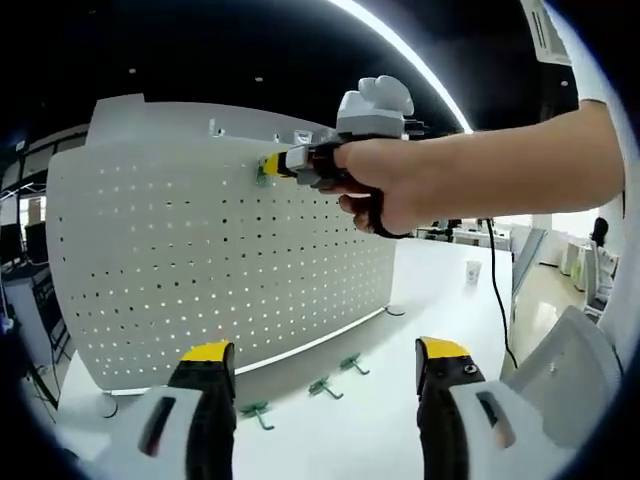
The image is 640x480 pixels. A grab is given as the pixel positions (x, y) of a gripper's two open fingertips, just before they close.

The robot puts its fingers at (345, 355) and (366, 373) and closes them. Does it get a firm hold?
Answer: Yes

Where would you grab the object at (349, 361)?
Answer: [[348, 354], [356, 374]]

